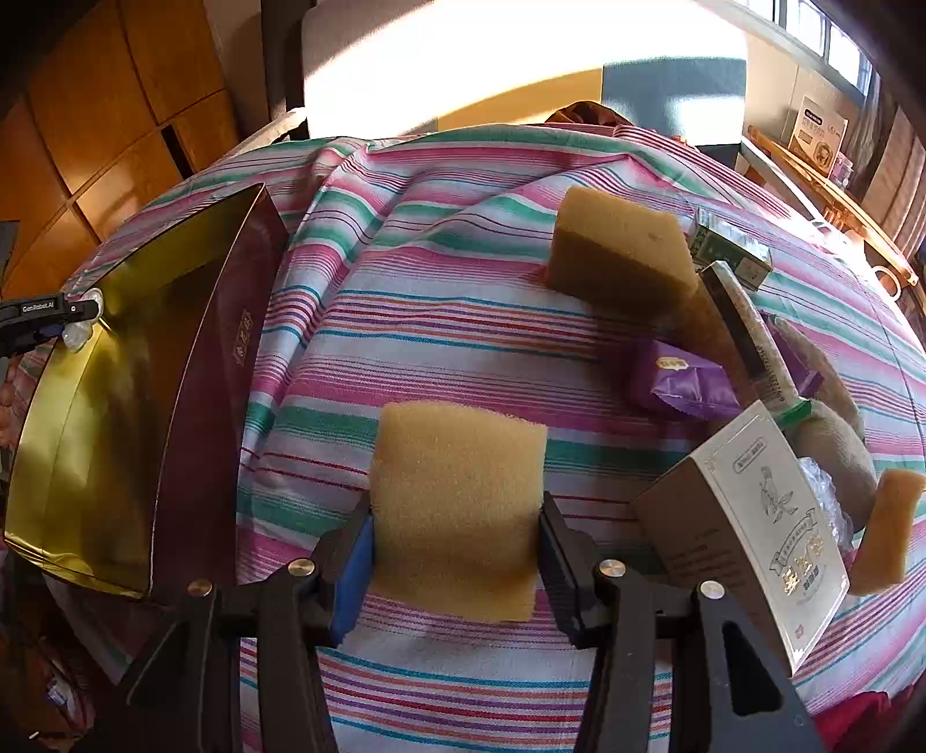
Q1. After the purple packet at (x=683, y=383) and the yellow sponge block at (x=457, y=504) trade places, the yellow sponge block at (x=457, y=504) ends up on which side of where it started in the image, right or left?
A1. right

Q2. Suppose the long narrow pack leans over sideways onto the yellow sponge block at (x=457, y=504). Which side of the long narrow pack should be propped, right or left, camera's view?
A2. left

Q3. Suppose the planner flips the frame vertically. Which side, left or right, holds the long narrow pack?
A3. right

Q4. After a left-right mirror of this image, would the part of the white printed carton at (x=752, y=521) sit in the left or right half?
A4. left

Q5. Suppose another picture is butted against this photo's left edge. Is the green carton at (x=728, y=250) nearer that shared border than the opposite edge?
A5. no

